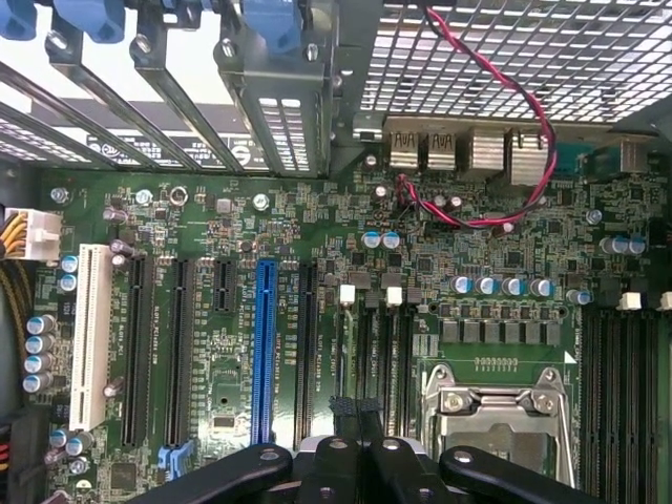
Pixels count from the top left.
The scene depth at point (x=54, y=404) is 20.0 centimetres.
The distance from the camera to point (x=231, y=140) is 15.8 centimetres.
The camera is separated from point (x=43, y=203) by 20.7 centimetres.
The camera's distance to point (x=327, y=348) comes out to 20.8 centimetres.
The camera sees point (x=224, y=380) at a depth of 20.6 centimetres.
The distance separating point (x=327, y=348) and point (x=54, y=404) is roughly 13.6 centimetres.
